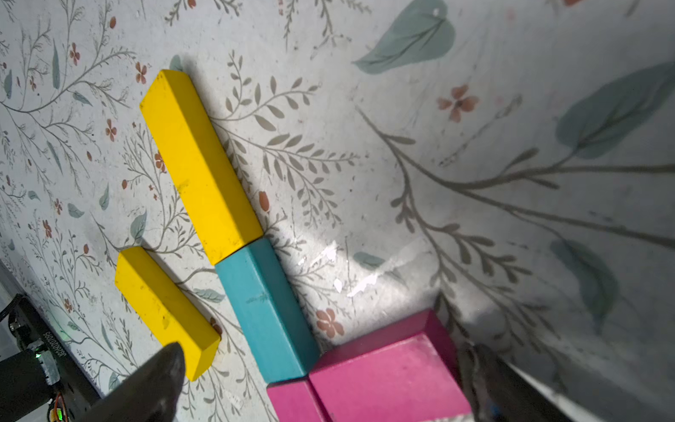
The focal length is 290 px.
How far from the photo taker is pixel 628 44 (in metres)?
0.07

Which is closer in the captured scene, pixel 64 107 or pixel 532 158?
pixel 532 158

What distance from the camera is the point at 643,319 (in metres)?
0.08

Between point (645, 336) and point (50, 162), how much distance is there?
0.39 meters

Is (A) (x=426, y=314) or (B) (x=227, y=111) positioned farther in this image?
(B) (x=227, y=111)

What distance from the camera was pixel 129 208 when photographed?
201 mm

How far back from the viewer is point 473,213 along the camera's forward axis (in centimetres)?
9.8

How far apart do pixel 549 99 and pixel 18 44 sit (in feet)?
1.29

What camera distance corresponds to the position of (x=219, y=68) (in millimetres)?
137

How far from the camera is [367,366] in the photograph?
112 mm

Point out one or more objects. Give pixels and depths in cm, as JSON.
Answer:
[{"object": "long magenta brick", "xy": [386, 383], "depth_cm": 11.0}]

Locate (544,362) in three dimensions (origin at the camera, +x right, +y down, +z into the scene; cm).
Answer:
(6.8, 4.6, 9.8)

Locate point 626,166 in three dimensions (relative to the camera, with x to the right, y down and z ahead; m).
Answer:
(0.078, -0.011, 0.078)

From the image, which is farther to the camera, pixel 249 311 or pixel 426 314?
pixel 249 311

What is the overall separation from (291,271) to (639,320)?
0.12m

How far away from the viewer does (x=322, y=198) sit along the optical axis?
0.12 metres

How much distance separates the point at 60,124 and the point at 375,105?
274 mm

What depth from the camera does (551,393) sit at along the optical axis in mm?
99
